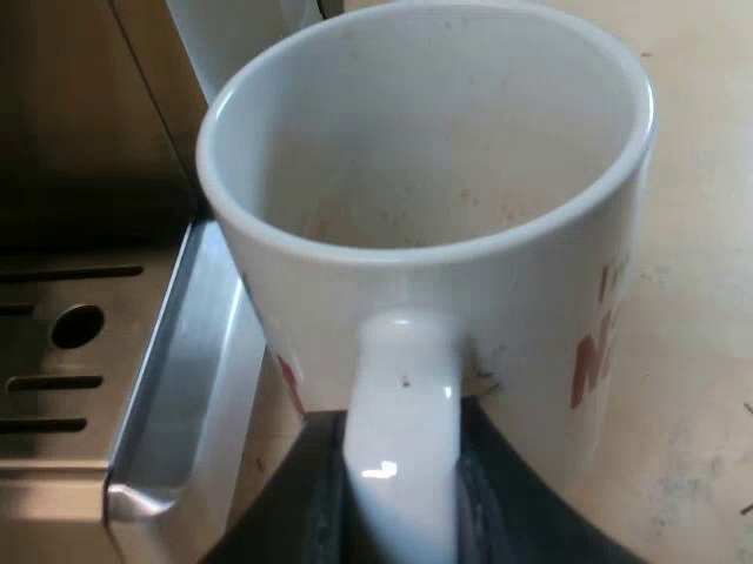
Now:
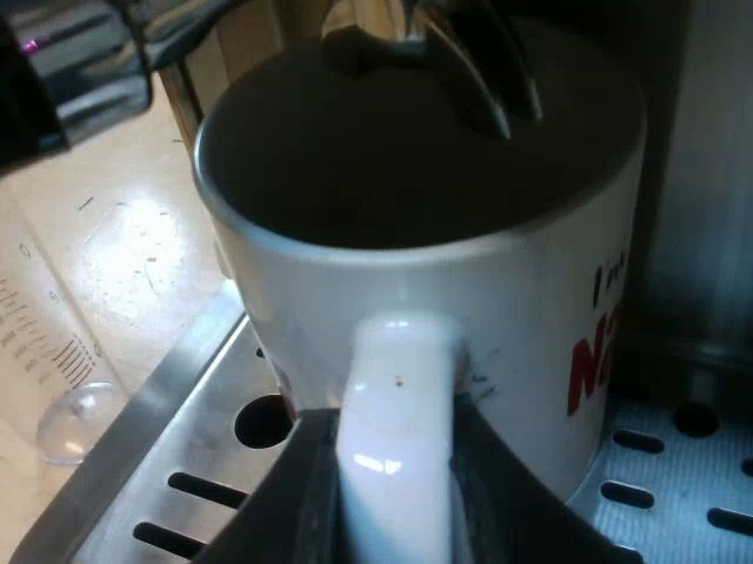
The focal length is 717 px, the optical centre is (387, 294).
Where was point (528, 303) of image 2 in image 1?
moved
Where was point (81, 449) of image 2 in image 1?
out of view
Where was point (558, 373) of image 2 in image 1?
moved
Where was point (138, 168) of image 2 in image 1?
out of view
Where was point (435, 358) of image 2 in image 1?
moved
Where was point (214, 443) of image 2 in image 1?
out of view
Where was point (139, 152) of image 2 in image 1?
out of view
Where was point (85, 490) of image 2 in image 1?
out of view
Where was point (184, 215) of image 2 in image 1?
out of view
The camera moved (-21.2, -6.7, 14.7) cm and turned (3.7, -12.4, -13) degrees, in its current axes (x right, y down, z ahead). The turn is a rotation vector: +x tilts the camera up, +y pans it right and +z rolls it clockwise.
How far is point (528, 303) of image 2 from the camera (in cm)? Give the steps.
Same point in image 1: it moved, so can't triangulate
Depth by eye ≈ 11.5 cm
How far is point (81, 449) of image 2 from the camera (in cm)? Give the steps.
Same point in image 1: out of view, so can't triangulate
Depth by eye ≈ 27.3 cm
